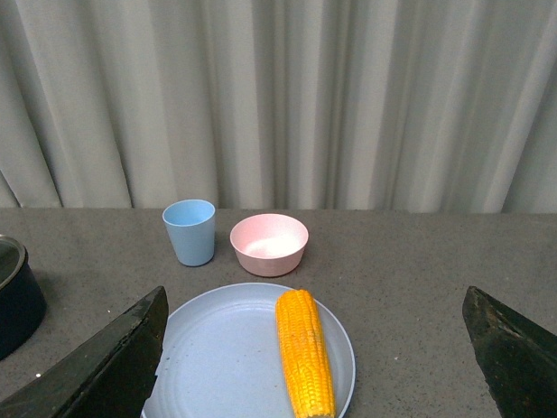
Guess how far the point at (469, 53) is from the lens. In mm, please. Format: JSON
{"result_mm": 561}
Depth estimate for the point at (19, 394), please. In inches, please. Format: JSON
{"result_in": 2.4}
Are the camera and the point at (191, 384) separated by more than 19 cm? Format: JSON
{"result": true}
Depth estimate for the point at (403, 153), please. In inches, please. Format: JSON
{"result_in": 27.1}
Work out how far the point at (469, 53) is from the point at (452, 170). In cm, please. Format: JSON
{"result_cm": 21.0}
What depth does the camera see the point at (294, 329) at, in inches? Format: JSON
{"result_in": 14.9}
